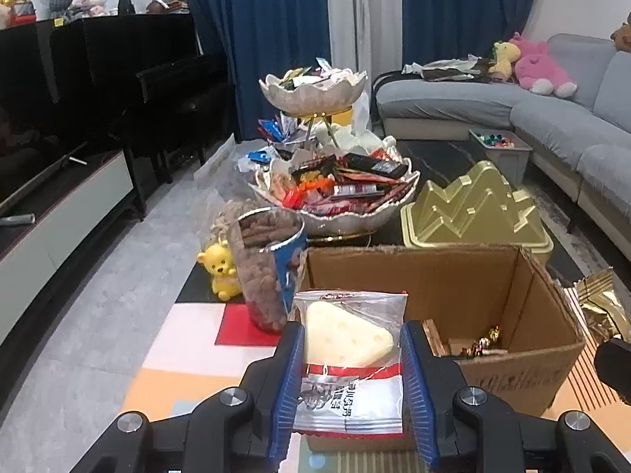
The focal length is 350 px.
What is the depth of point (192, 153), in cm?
227.1
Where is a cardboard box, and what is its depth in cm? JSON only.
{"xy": [469, 290], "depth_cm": 37.5}
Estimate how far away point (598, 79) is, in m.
1.619
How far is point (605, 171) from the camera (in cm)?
98.3
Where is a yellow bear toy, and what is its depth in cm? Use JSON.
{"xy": [214, 258], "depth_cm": 48.9}
